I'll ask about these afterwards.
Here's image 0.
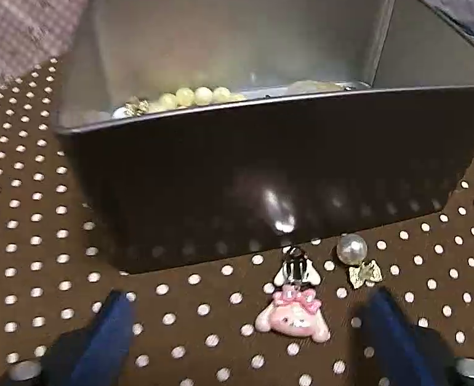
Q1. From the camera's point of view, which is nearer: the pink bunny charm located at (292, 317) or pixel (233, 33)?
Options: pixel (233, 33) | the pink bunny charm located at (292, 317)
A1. the pink bunny charm located at (292, 317)

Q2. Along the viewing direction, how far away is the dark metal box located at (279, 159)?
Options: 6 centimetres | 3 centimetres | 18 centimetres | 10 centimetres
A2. 10 centimetres

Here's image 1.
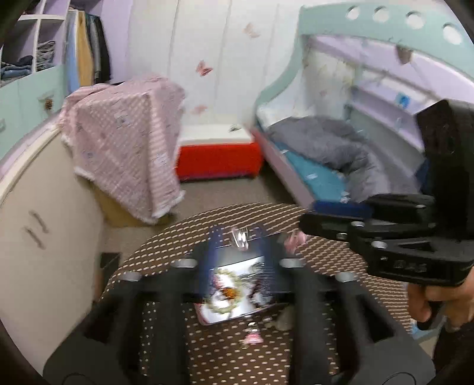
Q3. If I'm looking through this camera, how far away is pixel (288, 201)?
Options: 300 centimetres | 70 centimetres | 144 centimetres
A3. 144 centimetres

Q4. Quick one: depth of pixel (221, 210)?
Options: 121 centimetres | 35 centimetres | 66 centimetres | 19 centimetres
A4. 35 centimetres

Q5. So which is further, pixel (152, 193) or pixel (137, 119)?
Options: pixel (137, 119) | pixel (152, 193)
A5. pixel (152, 193)

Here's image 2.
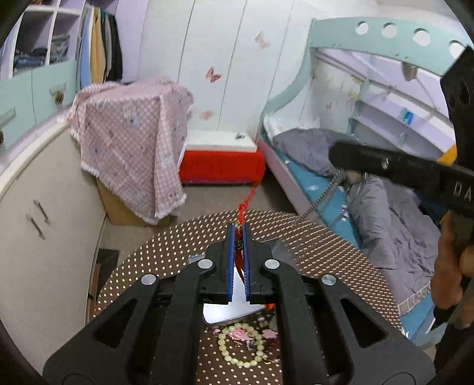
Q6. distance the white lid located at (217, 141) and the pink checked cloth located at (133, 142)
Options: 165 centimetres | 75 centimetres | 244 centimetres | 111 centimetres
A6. 75 centimetres

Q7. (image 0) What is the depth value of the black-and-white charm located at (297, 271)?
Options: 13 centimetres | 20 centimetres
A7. 13 centimetres

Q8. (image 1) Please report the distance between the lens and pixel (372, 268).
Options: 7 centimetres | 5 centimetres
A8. 7 centimetres

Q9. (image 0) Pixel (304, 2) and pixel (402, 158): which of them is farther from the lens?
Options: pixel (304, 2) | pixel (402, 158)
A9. pixel (304, 2)

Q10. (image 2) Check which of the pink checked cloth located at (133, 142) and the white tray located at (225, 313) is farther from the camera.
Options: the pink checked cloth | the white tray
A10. the pink checked cloth

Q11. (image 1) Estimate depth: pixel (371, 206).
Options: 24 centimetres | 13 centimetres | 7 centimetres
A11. 13 centimetres

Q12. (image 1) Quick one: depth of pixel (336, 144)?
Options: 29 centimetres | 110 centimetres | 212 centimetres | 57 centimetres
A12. 110 centimetres

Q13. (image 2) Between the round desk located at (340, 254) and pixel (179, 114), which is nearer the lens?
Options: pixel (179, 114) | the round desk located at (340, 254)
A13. the round desk located at (340, 254)

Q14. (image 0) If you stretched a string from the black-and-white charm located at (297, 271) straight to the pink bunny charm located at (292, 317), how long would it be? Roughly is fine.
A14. 2 centimetres

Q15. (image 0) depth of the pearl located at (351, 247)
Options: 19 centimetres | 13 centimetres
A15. 13 centimetres

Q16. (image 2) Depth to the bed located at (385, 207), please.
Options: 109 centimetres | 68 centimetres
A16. 68 centimetres

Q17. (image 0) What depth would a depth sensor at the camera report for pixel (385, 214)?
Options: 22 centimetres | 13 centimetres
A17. 13 centimetres

